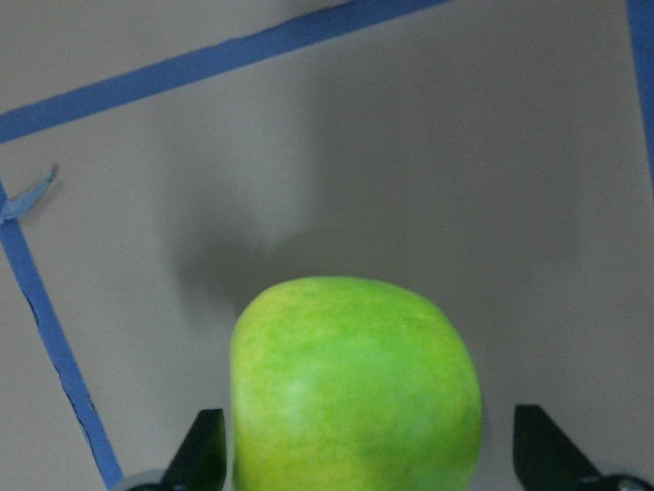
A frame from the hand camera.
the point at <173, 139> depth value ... 17 centimetres.
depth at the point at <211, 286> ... 18 centimetres.
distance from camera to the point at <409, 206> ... 17 centimetres.
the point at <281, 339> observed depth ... 14 centimetres.
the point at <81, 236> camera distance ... 18 centimetres.
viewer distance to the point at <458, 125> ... 17 centimetres.
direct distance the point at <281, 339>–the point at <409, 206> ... 7 centimetres.
